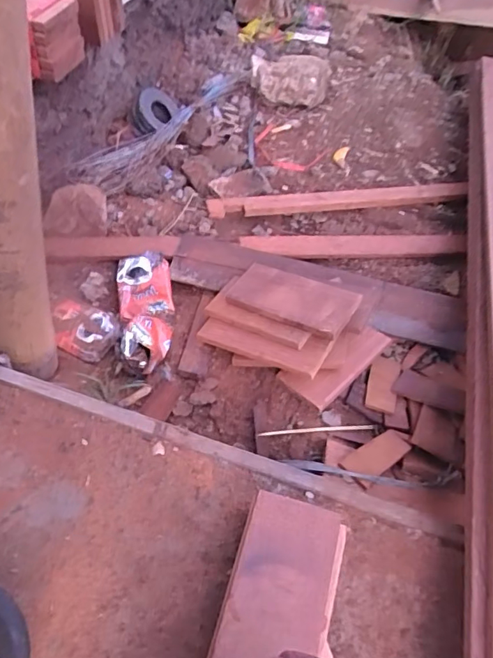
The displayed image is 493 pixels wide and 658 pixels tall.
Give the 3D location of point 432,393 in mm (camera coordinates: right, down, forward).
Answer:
(205, 71, 554)

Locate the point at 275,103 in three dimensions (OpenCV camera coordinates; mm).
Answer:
(53, -412, 914)

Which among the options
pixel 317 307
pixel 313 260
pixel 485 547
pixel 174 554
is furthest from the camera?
pixel 313 260

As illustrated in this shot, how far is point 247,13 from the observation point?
45.06 inches

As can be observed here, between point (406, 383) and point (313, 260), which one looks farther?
point (313, 260)

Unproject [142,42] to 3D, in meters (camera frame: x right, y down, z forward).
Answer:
(-0.171, -0.469, 0.821)

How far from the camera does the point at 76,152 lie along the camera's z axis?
0.720 metres

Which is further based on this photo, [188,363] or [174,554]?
[188,363]

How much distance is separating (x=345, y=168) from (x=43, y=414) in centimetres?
59.1

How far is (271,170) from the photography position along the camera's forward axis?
2.689 feet

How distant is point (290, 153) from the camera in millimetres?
844

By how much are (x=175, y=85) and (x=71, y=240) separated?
1.323ft

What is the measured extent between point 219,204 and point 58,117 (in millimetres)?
244

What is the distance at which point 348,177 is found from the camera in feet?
2.604

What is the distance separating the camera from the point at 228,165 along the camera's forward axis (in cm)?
81.1

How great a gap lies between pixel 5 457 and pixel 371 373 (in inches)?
15.08

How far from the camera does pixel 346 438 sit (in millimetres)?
525

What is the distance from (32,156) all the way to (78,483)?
0.266m

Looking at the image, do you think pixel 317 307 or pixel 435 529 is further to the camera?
pixel 317 307

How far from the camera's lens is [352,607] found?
0.389 metres

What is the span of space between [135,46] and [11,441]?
65.7cm

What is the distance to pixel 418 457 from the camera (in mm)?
507

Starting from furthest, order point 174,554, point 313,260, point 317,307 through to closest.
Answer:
point 313,260, point 317,307, point 174,554
